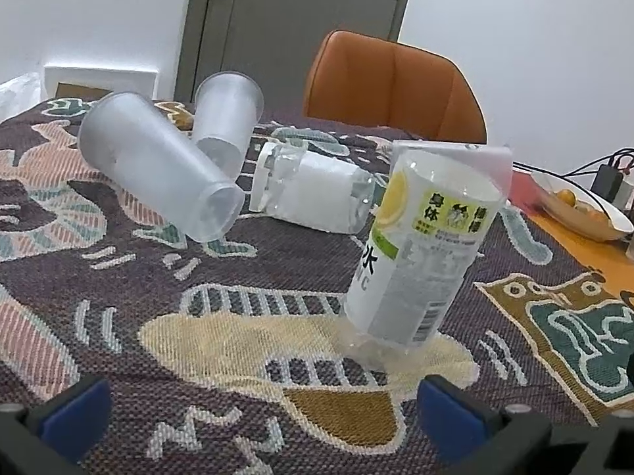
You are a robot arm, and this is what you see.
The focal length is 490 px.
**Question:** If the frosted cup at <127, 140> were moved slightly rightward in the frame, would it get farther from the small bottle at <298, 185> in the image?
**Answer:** No

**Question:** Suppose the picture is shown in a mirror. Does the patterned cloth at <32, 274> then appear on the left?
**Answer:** No

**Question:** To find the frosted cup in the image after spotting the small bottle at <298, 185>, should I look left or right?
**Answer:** Left

